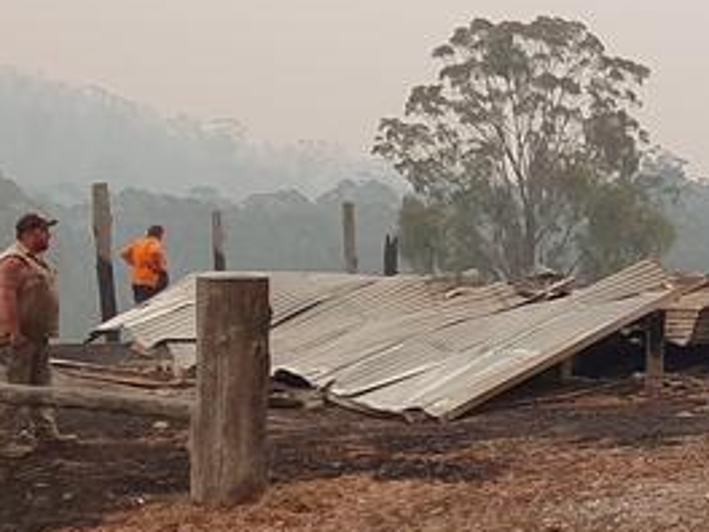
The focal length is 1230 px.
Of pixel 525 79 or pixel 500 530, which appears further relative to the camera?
pixel 525 79

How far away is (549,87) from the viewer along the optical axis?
154ft

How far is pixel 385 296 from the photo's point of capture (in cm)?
1681

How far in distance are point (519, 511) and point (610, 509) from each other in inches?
19.6

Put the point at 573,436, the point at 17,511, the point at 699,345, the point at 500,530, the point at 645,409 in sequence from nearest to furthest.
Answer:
the point at 500,530, the point at 17,511, the point at 573,436, the point at 645,409, the point at 699,345

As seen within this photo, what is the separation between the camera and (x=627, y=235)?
144ft

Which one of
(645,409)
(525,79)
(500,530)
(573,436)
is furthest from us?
(525,79)

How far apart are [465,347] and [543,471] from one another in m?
5.33

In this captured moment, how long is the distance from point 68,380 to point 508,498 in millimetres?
7761

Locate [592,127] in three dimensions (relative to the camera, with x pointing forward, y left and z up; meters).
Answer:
(46.62, -9.16, 5.33)

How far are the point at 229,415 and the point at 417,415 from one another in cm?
432

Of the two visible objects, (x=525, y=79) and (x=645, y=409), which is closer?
(x=645, y=409)

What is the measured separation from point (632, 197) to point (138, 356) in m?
29.1

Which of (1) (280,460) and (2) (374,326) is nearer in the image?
(1) (280,460)

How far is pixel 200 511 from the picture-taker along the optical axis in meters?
6.98

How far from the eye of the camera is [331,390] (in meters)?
12.6

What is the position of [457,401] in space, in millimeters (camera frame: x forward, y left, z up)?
(10951, -928, -1210)

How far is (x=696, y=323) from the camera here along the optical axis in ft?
41.2

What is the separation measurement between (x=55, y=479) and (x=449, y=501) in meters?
2.87

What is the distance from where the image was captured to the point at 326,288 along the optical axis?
18488 mm

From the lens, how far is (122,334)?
21829 mm

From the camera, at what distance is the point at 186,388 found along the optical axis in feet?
43.4

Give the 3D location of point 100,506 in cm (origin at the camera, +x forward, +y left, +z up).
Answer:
(747, 147, -141)
